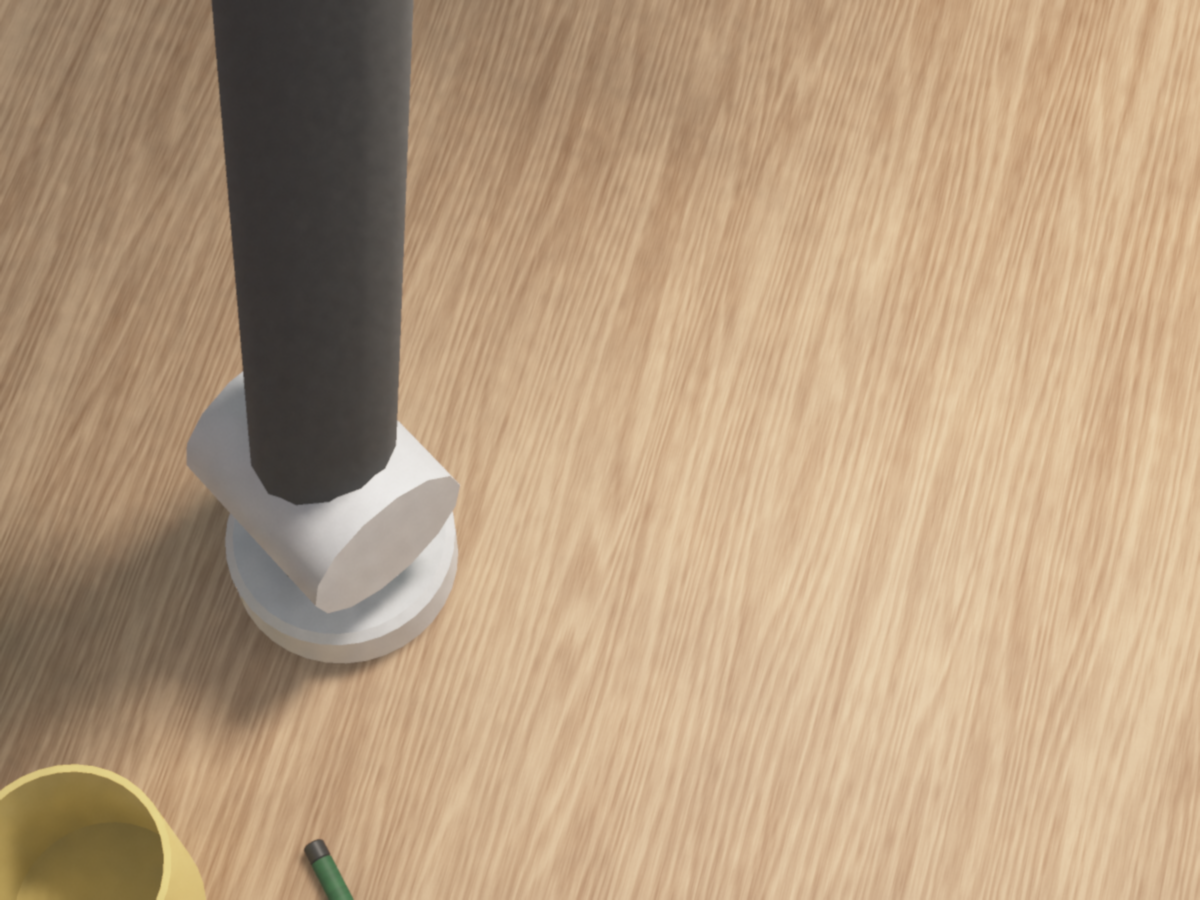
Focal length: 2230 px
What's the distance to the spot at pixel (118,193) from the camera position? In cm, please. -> around 114.3 cm
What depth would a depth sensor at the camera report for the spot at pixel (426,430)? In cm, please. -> around 109.1 cm
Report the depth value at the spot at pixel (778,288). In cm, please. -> around 112.3 cm
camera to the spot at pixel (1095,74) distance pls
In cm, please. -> around 117.4 cm
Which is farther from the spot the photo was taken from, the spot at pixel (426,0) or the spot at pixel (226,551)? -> the spot at pixel (426,0)
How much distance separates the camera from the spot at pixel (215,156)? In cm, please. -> around 115.2 cm
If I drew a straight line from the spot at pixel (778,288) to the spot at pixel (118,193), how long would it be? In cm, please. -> around 34.1 cm
